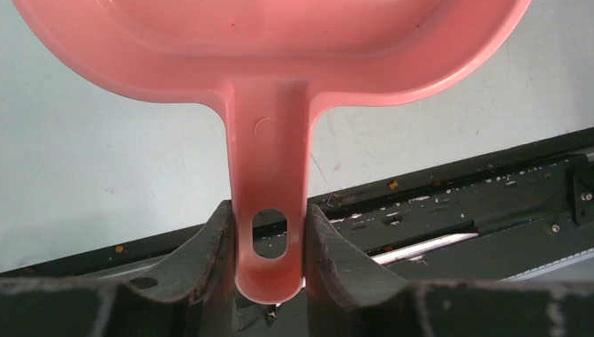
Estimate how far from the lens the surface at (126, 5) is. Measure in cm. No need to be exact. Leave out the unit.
12

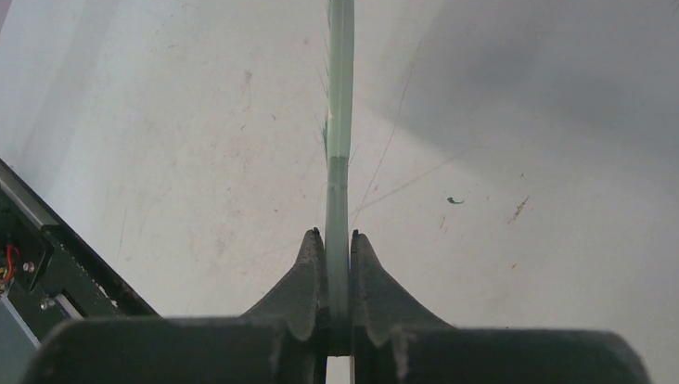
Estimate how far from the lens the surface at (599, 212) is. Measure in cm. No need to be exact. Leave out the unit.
26

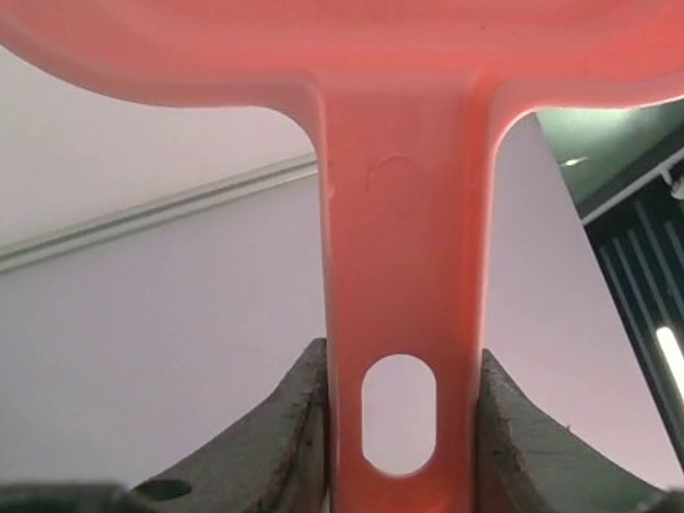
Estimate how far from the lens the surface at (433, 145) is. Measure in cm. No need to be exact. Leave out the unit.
10

